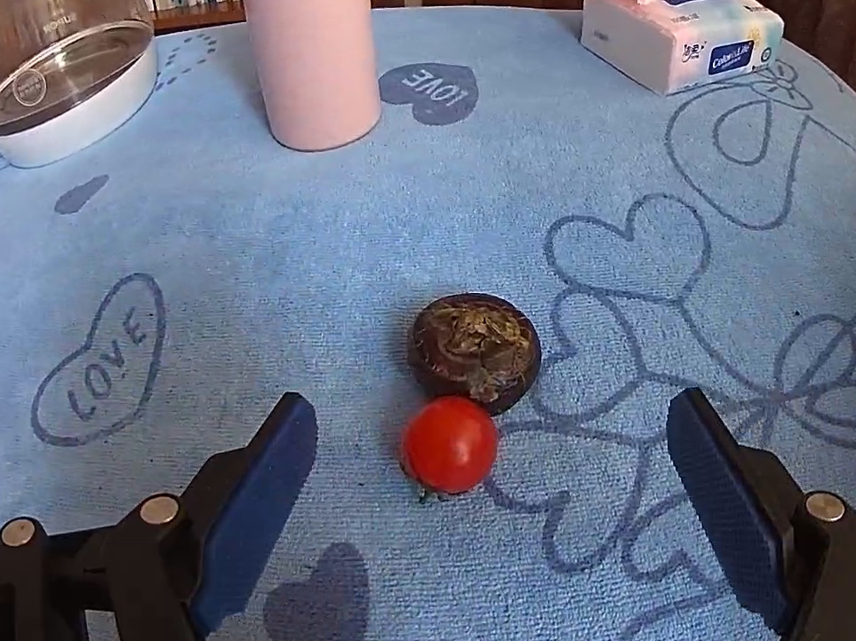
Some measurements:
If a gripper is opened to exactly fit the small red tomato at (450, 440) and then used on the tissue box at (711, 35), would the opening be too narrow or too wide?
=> too narrow
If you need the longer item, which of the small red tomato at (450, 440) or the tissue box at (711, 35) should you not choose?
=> the small red tomato
